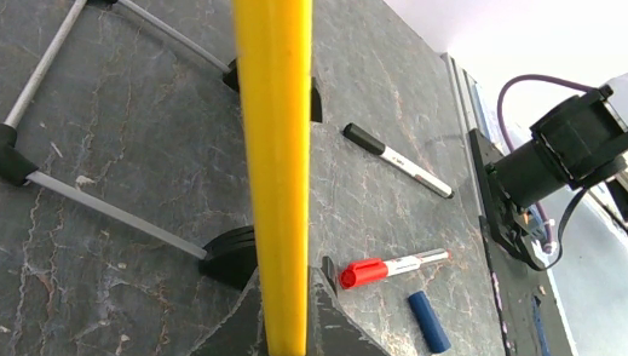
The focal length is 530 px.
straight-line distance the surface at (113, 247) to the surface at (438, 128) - 46 centimetres
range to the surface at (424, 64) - 71 centimetres
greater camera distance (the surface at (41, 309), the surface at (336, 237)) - the surface at (336, 237)
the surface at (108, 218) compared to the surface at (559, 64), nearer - the surface at (108, 218)
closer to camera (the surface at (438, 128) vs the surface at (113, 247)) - the surface at (113, 247)
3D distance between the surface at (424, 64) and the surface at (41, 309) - 62 centimetres
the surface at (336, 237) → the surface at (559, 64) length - 67 centimetres
